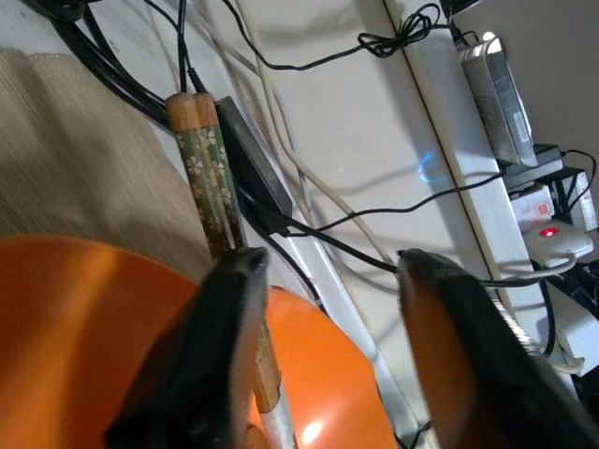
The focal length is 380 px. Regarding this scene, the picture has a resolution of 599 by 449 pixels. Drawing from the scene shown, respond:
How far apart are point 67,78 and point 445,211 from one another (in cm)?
37.2

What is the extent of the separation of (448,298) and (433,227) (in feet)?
1.248

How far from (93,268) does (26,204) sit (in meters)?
0.035

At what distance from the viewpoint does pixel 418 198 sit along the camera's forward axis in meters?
0.423

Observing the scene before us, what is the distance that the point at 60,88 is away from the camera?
0.189m

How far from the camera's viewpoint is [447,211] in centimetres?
42.6

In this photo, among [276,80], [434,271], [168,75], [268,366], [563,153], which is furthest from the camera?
[563,153]

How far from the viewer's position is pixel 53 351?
0.124 m

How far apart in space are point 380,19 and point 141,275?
1.111ft

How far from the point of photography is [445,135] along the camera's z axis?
378mm

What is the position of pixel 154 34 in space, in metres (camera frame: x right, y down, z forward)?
(-0.130, -0.177, 0.329)

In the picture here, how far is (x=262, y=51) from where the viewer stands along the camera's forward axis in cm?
36.8

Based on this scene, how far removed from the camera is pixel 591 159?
445 mm

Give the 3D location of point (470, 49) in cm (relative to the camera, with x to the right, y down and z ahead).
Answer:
(15.4, -16.7, 33.6)

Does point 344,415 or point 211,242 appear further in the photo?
point 344,415

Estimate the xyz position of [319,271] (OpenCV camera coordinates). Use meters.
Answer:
(0.022, 0.048, 0.459)

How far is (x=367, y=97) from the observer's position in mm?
388

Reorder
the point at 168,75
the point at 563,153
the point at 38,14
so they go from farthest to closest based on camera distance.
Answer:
the point at 563,153, the point at 168,75, the point at 38,14

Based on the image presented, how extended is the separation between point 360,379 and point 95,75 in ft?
0.836

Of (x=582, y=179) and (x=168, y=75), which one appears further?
(x=582, y=179)

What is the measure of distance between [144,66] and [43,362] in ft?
0.817

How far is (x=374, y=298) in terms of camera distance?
0.483 m

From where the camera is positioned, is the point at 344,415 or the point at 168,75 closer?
the point at 344,415
